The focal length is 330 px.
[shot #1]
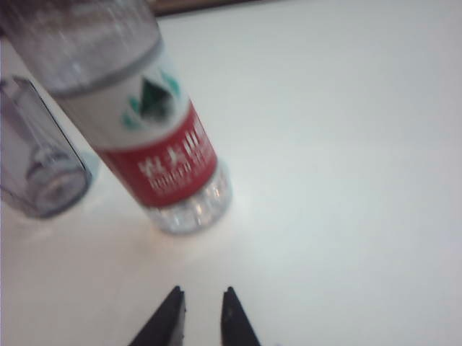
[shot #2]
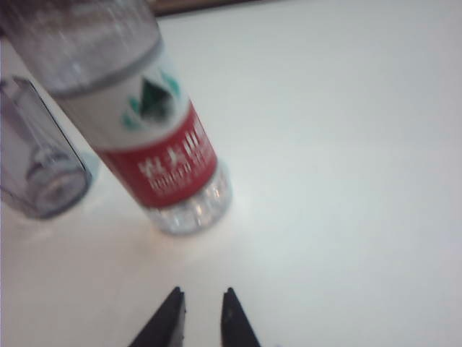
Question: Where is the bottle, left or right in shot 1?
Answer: Left

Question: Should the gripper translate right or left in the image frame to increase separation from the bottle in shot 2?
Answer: Right

